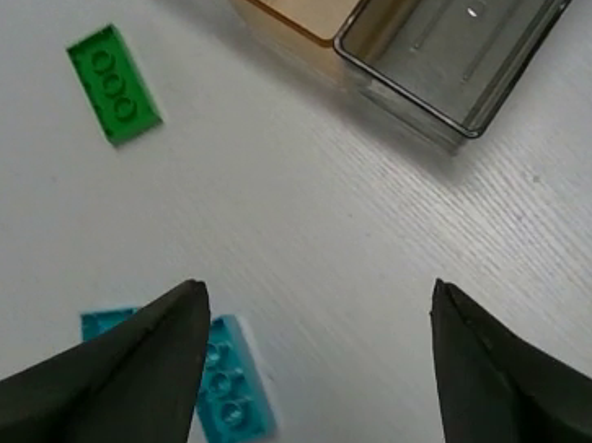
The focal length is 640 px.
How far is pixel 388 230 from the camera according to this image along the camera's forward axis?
0.343 meters

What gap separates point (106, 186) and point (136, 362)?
291 mm

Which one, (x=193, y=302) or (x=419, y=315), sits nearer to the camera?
(x=193, y=302)

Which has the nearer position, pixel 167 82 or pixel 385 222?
pixel 385 222

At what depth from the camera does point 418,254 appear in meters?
0.338

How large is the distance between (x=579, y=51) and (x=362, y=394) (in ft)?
0.720

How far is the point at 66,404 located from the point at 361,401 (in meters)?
0.271

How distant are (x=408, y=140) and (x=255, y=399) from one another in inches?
6.28

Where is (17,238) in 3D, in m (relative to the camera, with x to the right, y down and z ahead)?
(-0.162, 0.010, 0.384)

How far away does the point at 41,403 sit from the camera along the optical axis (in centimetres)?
8.1

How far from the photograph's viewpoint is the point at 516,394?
0.081 m

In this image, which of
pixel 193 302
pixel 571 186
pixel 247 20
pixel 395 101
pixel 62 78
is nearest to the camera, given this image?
pixel 193 302

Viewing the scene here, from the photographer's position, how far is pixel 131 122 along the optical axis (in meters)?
0.374

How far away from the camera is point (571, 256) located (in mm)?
323

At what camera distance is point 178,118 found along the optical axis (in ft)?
1.230

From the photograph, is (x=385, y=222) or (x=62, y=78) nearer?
(x=385, y=222)

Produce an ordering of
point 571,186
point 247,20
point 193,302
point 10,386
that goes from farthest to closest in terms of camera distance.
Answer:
1. point 247,20
2. point 571,186
3. point 193,302
4. point 10,386

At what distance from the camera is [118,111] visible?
1.235 feet

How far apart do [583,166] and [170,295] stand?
264 millimetres

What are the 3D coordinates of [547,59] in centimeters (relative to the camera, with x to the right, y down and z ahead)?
(13.7, -8.9, 33.9)

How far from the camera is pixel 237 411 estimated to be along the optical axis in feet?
1.077

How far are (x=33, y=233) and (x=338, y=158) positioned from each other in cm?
18.3

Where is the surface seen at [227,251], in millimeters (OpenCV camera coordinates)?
(-37, 17, 359)
